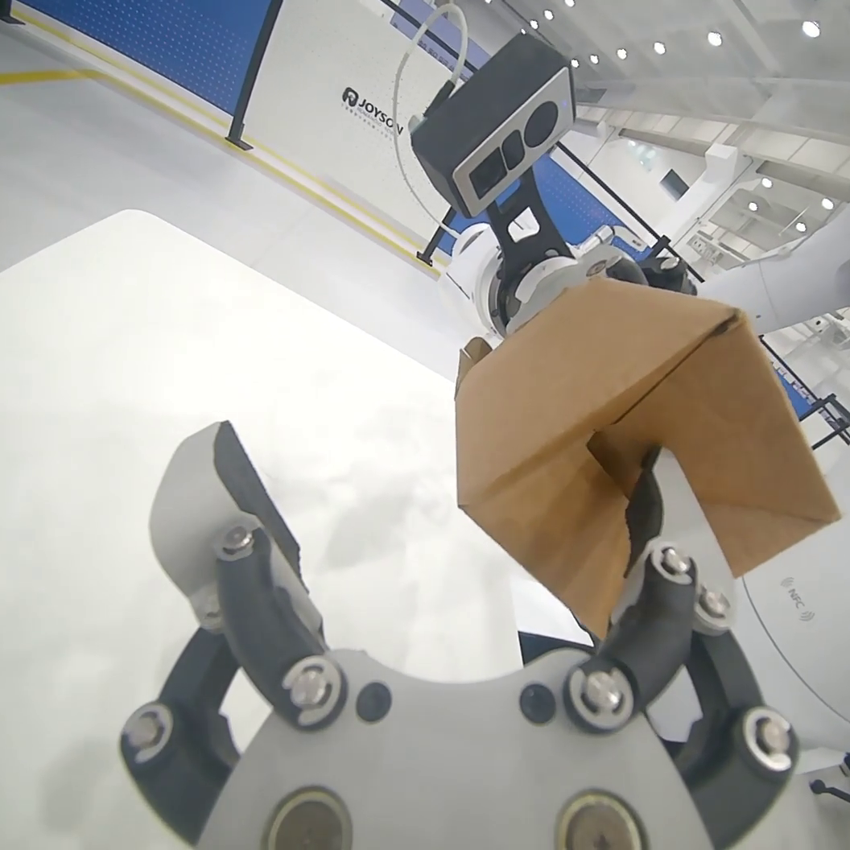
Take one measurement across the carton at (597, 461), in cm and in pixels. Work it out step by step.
Real size ≈ 8.3 cm
Edge pixels: (477, 523), (772, 372)
Apparent size = sqrt((772 - 477)^2 + (523 - 372)^2) = 331 px
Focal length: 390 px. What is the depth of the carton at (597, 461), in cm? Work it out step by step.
Depth = focal length * real size / apparent size = 390 * 8.3 / 331 = 9.8 cm
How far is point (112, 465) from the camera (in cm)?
28.8
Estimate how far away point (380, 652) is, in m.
0.321
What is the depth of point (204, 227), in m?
1.648
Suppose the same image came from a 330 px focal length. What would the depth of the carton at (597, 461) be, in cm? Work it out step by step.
Depth = focal length * real size / apparent size = 330 * 8.3 / 331 = 8.3 cm
